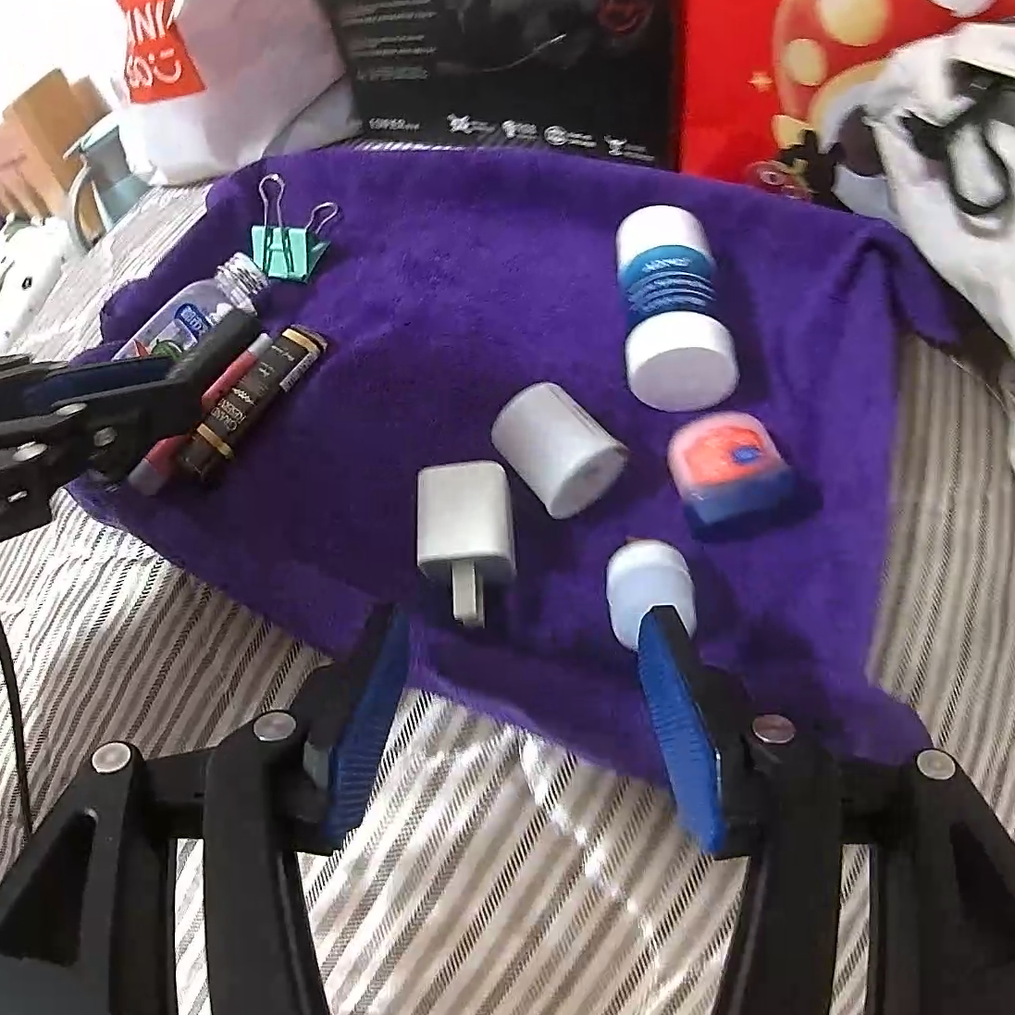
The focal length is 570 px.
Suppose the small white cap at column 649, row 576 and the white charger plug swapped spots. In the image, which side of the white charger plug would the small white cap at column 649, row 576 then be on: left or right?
left
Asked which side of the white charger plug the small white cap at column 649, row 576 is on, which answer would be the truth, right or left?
right
